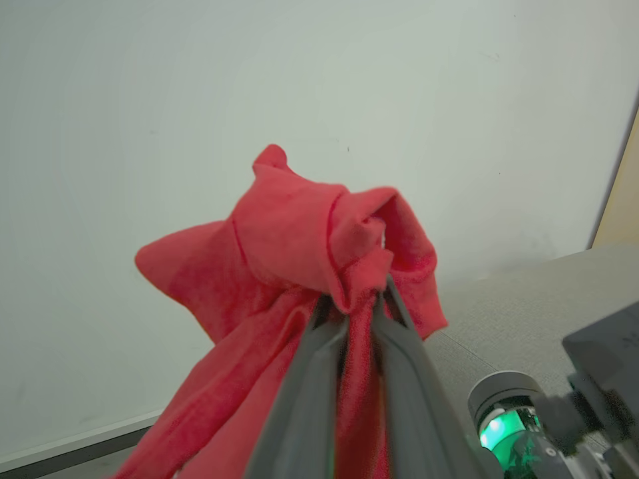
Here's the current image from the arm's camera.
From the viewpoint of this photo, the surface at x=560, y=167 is 1083 millimetres away.
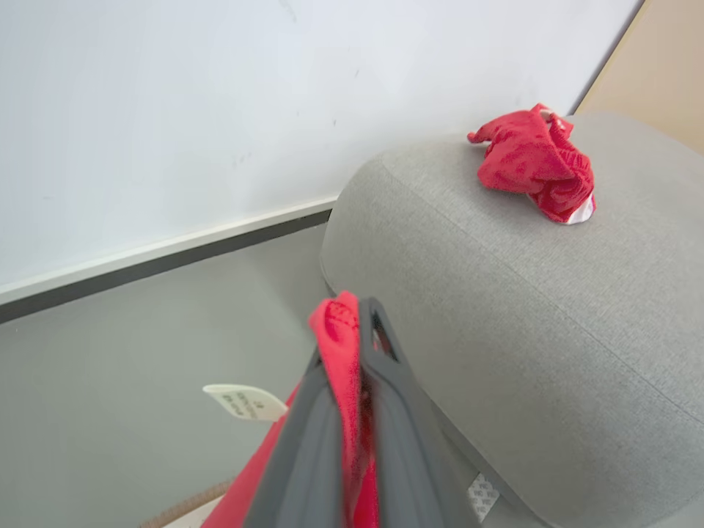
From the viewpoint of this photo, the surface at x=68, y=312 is 556 millimetres away.
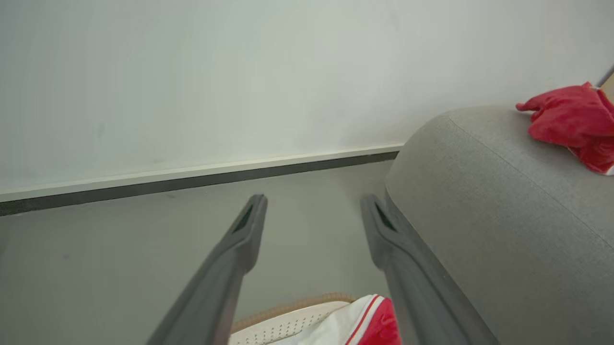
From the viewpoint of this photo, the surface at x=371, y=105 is 659 millimetres away.
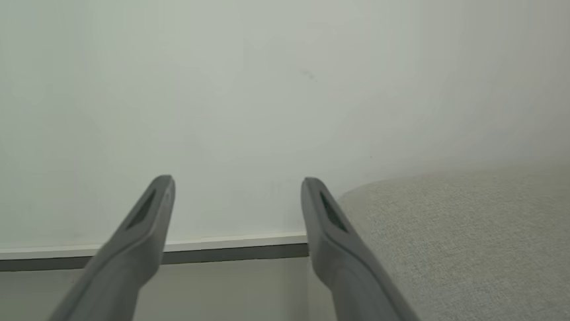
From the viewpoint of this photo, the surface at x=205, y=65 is 559 millimetres away.
